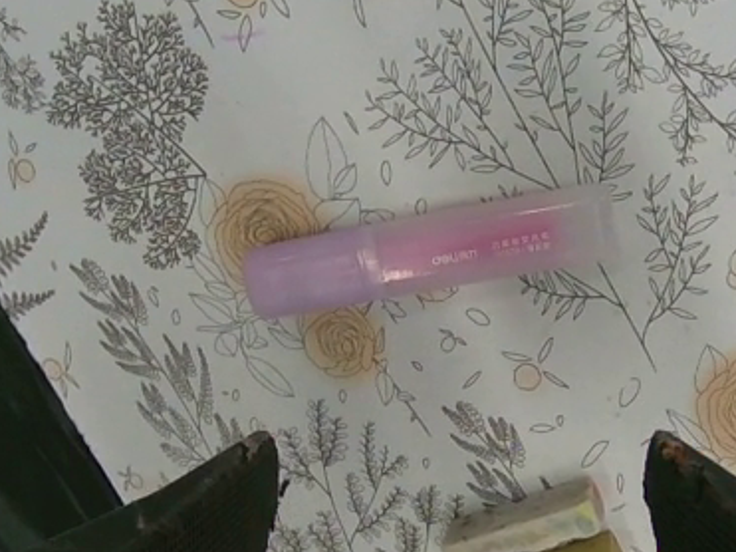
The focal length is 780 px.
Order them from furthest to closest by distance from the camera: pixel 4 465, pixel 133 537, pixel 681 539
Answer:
pixel 4 465 → pixel 681 539 → pixel 133 537

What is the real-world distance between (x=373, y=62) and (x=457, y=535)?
0.510ft

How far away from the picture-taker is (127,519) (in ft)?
0.339

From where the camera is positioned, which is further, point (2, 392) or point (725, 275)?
point (2, 392)

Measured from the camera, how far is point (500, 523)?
25.0 centimetres

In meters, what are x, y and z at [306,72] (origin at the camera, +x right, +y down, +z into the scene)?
(-0.018, -0.063, 0.254)

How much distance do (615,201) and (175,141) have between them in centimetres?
14.5

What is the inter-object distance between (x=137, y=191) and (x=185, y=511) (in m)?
0.192

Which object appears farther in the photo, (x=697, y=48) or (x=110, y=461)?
(x=110, y=461)

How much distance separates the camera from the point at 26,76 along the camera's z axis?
0.283 metres

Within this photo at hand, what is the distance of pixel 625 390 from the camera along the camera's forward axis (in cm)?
24.4

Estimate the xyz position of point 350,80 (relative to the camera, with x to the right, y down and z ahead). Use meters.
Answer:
(-0.005, -0.060, 0.250)

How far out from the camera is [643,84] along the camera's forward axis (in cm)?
22.4

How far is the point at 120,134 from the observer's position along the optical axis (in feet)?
0.910

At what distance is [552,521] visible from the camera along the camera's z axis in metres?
0.239

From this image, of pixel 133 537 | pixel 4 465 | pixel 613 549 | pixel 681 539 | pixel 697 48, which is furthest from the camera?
pixel 4 465

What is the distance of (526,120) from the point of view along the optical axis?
236mm

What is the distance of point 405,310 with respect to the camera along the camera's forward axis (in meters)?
0.260

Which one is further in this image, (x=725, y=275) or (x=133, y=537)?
(x=725, y=275)

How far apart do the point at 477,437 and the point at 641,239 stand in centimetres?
8.7

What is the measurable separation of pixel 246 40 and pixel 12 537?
22.4 centimetres

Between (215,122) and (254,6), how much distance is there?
1.50 inches

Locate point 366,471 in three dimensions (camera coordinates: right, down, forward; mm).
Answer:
(0, 70, 277)
